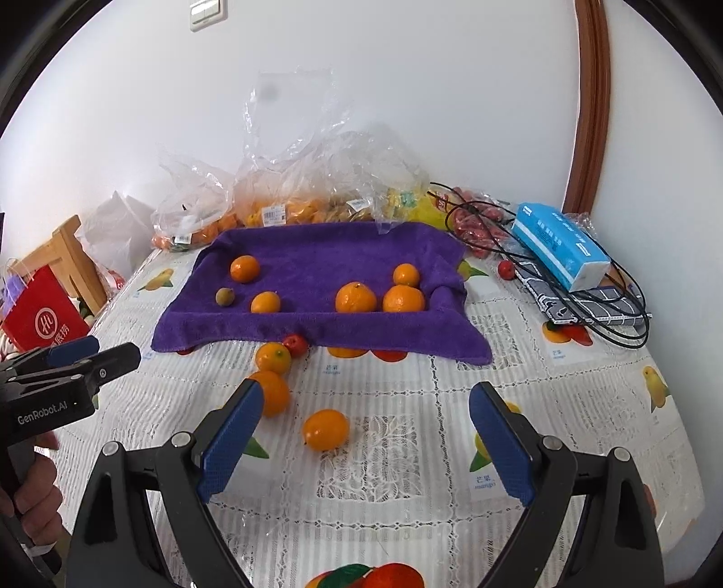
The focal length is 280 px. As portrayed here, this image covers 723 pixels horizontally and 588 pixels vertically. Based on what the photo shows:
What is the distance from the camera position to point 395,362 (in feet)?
0.878

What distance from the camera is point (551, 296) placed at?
30.2 cm

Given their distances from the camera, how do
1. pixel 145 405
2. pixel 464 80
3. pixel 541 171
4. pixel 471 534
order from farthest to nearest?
pixel 541 171, pixel 464 80, pixel 145 405, pixel 471 534

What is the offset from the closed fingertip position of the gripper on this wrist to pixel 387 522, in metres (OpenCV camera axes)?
(0.013, 0.116, 0.026)

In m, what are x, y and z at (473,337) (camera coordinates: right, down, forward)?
(0.105, 0.030, 0.261)

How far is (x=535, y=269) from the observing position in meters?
0.353

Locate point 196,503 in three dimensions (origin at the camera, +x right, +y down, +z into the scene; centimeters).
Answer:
(-4.1, 4.7, 4.5)

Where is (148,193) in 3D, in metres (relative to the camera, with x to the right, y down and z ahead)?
(-0.583, -0.303, 0.525)

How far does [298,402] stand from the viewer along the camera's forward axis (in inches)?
9.28

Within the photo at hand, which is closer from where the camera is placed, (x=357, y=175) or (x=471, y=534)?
(x=471, y=534)

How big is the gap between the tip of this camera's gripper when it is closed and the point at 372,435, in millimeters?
108

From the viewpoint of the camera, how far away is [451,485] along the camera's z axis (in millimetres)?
173

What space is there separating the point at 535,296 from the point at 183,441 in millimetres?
374

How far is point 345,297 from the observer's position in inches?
11.28

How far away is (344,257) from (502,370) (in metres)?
0.265

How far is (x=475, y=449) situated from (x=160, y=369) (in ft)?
1.115

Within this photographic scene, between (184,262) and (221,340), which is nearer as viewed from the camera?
(221,340)

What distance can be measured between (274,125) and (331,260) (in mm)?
227

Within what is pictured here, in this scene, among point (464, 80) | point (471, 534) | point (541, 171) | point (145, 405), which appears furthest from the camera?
point (541, 171)

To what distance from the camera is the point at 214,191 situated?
1.204ft

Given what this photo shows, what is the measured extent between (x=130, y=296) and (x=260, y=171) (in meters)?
0.329

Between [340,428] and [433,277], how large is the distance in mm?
195

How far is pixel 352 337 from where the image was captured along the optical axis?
27.3 centimetres

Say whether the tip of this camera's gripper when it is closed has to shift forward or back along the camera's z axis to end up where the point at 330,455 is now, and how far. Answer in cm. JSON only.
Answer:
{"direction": "forward", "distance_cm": 6.8}

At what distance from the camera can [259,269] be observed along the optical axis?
14.38 inches

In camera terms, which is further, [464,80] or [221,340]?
[464,80]

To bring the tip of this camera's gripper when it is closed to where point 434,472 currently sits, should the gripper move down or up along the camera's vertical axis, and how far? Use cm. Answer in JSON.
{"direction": "down", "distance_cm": 9.0}
